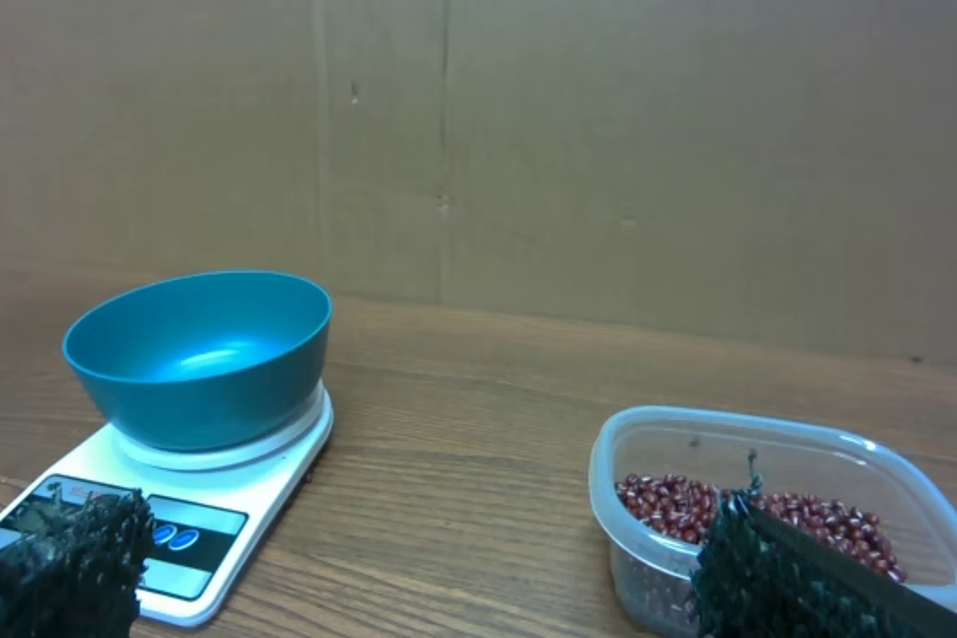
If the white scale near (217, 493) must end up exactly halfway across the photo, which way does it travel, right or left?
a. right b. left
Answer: a.
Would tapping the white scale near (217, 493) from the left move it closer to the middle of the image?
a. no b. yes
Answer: b.
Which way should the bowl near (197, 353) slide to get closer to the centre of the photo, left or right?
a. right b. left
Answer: a.
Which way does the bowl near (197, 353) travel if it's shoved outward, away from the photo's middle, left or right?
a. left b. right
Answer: a.
